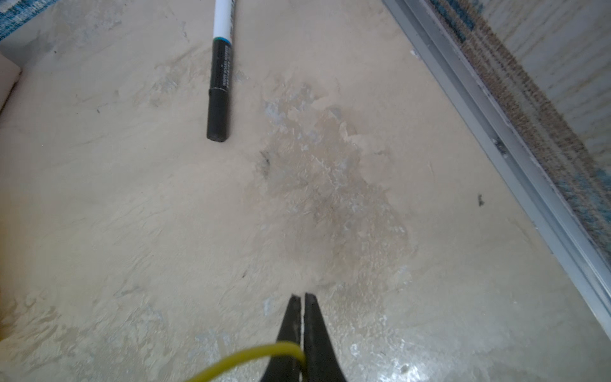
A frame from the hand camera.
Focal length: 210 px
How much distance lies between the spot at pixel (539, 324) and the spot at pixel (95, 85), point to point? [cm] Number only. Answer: 40.3
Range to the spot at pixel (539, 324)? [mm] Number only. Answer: 128
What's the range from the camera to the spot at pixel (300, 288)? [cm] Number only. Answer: 15.4
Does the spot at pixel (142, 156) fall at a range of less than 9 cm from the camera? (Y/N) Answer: N
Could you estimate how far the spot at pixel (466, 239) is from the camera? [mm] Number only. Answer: 142
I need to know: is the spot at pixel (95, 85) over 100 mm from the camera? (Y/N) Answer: Y
